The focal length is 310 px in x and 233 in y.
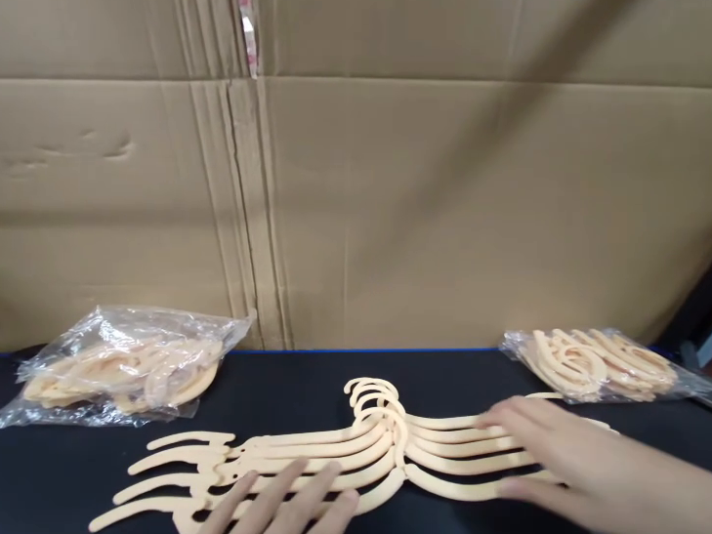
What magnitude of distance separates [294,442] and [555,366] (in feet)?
1.096

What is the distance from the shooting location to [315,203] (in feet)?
1.237

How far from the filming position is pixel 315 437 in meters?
0.266

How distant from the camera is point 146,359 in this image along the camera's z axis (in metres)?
0.356

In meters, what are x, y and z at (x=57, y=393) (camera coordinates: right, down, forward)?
(-0.293, 0.164, 0.282)

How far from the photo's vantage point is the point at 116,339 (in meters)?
0.342

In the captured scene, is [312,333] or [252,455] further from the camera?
[312,333]

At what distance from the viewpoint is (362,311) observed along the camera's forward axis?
1.433ft

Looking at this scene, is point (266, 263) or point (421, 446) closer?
point (421, 446)

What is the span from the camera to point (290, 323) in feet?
1.418

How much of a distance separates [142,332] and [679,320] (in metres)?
0.808

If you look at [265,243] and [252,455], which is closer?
[252,455]

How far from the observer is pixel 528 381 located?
0.400 meters

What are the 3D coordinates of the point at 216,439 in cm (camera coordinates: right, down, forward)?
(-13.1, 21.3, 26.3)

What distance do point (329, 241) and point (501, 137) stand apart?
238 millimetres

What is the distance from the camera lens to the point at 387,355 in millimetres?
480

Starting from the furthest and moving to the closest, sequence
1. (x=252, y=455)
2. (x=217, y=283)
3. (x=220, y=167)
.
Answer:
(x=217, y=283), (x=220, y=167), (x=252, y=455)

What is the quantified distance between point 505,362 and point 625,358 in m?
0.138

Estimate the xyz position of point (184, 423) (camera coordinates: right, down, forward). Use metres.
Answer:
(-0.174, 0.210, 0.286)

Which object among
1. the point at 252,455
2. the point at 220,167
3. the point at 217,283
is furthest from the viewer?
the point at 217,283

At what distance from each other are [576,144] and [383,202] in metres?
0.225

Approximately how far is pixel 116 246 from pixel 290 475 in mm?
410

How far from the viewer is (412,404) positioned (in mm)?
409
